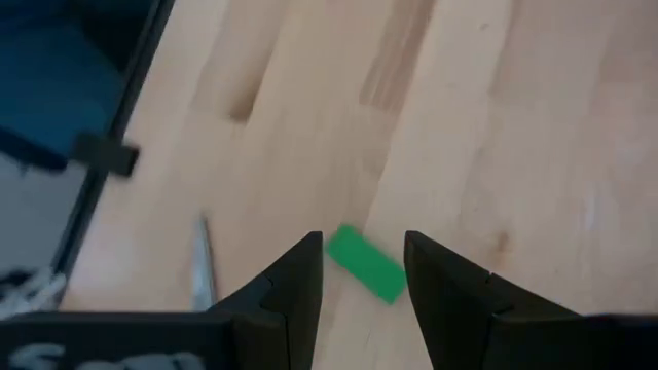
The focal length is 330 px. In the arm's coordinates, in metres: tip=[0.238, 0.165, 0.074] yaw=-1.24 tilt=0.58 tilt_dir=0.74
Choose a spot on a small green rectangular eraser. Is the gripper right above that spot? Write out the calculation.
Small green rectangular eraser: pixel (373, 267)
Spot straight below the gripper: (385, 241)
Offset right in the image ≈ -0.007 m
Offset up in the image ≈ -0.014 m
Image right, in the arm's axes = (cos(yaw), sin(yaw)) = (cos(-1.24), sin(-1.24)) = (0.325, -0.946)
Image up, in the arm's axes = (-sin(yaw), cos(yaw)) = (0.946, 0.325)
Move = offset right × image right + offset up × image up = -0.007 × (0.325, -0.946) + (-0.014) × (0.946, 0.325) = (-0.016, 0.002) m
New position = tip + move = (0.238, 0.165) + (-0.016, 0.002) = (0.222, 0.167) m
Distance to move = √((-0.016)² + 0.002²) = 0.016 m
Lined up (within 0.02 m)? 0.016 < 0.02, so yes
